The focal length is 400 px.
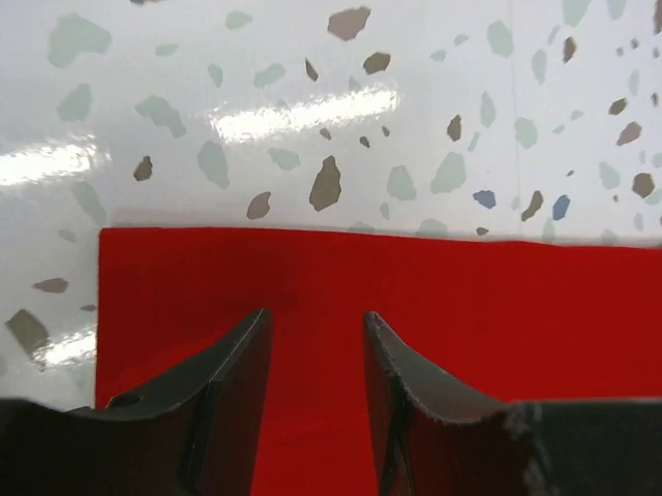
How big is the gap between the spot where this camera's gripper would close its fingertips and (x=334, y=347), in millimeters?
60

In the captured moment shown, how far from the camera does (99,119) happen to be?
0.150 m

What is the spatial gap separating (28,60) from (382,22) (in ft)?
0.454

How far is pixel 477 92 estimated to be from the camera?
203 mm

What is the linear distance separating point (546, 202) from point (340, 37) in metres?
0.150

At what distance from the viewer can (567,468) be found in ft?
0.100

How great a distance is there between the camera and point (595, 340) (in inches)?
10.57

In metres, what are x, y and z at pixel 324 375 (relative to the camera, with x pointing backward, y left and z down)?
(-0.203, 0.007, 0.062)

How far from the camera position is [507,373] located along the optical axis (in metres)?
0.248

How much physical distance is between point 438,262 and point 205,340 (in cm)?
12.3

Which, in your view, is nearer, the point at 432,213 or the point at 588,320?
the point at 432,213

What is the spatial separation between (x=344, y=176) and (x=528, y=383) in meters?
0.181

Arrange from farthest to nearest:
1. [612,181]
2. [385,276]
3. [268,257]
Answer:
[612,181]
[385,276]
[268,257]

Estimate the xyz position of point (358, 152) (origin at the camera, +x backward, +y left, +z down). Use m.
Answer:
(-0.188, -0.010, -0.046)

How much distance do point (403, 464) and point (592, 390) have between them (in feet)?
0.899

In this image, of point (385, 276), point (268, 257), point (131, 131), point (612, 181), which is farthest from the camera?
point (612, 181)

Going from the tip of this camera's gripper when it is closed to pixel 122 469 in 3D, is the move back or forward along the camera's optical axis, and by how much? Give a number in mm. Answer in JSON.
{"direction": "back", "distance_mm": 99}

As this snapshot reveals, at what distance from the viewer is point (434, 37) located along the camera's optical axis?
189 millimetres

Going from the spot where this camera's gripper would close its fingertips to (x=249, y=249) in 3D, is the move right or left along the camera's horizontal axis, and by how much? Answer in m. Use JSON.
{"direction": "left", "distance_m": 0.031}

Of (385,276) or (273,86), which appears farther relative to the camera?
(385,276)

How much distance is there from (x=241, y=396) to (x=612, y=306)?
27.0 cm

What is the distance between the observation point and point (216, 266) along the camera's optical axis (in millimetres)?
176

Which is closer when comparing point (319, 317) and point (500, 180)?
point (319, 317)

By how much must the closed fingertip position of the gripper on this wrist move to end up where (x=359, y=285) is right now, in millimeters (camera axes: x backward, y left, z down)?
(-53, -19, -7)

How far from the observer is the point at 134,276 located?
0.541 ft

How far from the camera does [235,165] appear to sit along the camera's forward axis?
0.171 metres

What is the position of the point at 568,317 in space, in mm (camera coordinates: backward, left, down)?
(-256, -147, 42)
